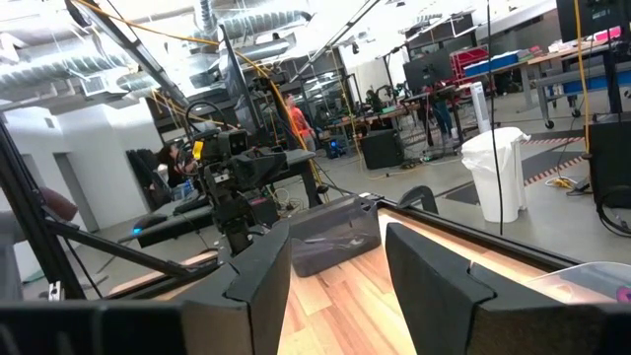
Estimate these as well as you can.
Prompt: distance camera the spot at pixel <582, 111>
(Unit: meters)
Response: 4.09 m

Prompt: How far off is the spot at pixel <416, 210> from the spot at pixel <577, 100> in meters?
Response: 4.94 m

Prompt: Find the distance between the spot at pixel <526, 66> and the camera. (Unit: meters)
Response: 4.34 m

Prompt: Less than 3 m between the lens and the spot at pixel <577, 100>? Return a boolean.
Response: false

